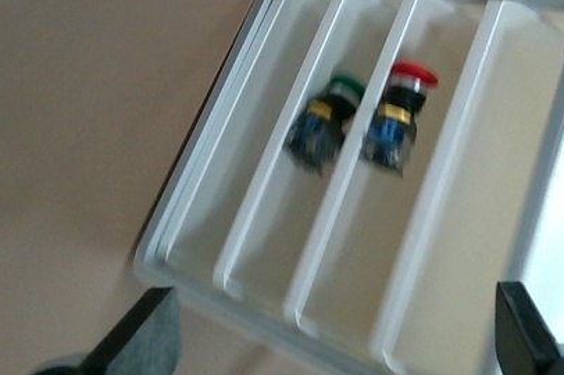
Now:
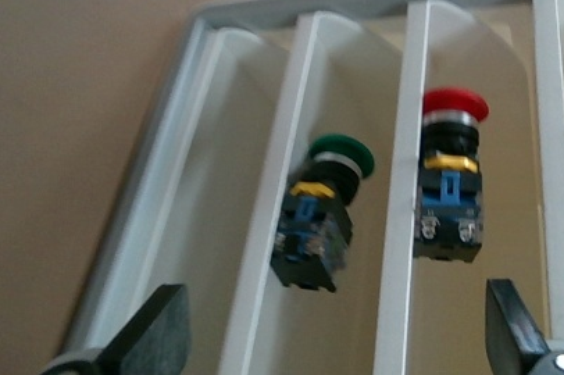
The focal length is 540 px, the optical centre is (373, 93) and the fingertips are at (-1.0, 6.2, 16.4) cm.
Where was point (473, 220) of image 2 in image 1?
[396, 153]
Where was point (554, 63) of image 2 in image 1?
[479, 58]
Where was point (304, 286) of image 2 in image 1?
[305, 168]
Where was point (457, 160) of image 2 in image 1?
[397, 114]
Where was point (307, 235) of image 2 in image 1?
[308, 140]
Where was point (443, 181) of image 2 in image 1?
[385, 125]
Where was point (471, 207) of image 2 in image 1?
[397, 145]
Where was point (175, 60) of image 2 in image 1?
[259, 2]
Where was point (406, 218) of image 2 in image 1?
[357, 143]
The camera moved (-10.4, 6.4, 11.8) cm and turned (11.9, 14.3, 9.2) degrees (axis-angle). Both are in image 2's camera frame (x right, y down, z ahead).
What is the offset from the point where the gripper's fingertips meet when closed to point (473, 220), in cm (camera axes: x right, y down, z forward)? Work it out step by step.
Same point in image 1: (396, 153)
Lens distortion: small
Without the rotation = (396, 153) rotated by (-11.9, -14.3, -9.2) degrees = (277, 280)
Disparity in x = 277 - 473 = -196 px
Pixels from centre = 277 - 373 = -96 px
Depth = (focal length × move right - pixels from centre × move ahead) / disparity = (540 × (-10.4) - (-96) × 11.8) / (-196) = (-5616 - (-1132.8)) / (-196) = -4483.2 / (-196) = 22.9 cm
Right of the camera = (x - centre x) × depth / focal length = (473 - 373) × 22.9 / 540 = 4.2 cm
Down from the camera = (y - centre y) × depth / focal length = (220 - 93) × 22.9 / 540 = 5.4 cm
From the fingertips = (right, down, depth) - fingertips = (4.2, 5.4, 22.9) - (-1.0, 6.2, 16.4) = (5.2, -0.8, 6.5) cm
Would the fingertips close on that exact spot? no
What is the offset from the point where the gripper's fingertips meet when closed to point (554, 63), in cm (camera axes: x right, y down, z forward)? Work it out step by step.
Same point in image 1: (479, 58)
Lens distortion: small
Without the rotation = (479, 58) rotated by (-11.9, -14.3, -9.2) degrees = (345, 165)
Disparity in x = 345 - 554 = -209 px
Pixels from centre = 345 - 373 = -28 px
Depth = (focal length × move right - pixels from centre × move ahead) / disparity = (540 × (-10.4) - (-28) × 11.8) / (-209) = (-5616 - (-330.4)) / (-209) = -5285.6 / (-209) = 25.3 cm
Right of the camera = (x - centre x) × depth / focal length = (554 - 373) × 25.3 / 540 = 8.5 cm
Down from the camera = (y - centre y) × depth / focal length = (63 - 93) × 25.3 / 540 = -1.4 cm
From the fingertips = (right, down, depth) - fingertips = (8.5, -1.4, 25.3) - (-1.0, 6.2, 16.4) = (9.5, -7.6, 8.9) cm
Would the fingertips close on that exact spot? no
